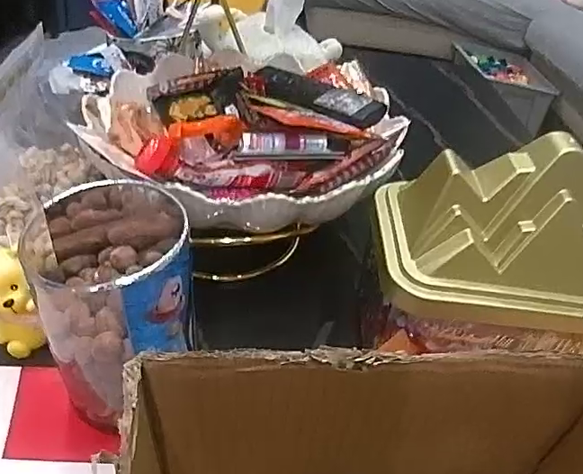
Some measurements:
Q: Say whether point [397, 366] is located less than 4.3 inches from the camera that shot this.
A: Nope
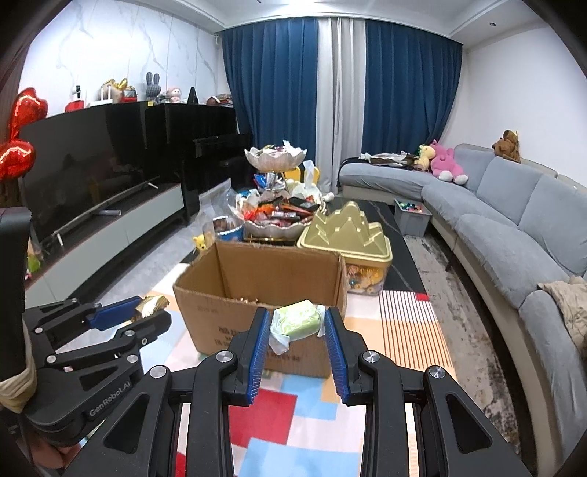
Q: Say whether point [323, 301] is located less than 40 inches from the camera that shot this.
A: Yep
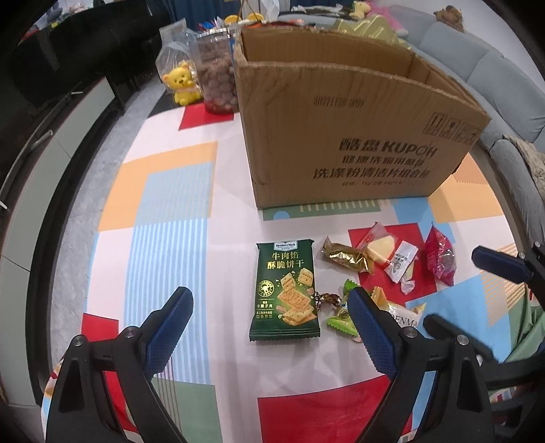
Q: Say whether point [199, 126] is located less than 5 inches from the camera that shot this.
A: Nope
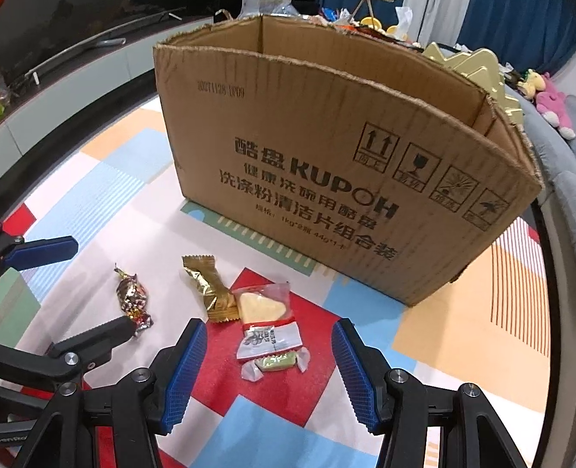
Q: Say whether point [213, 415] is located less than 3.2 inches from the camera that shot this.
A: Nope
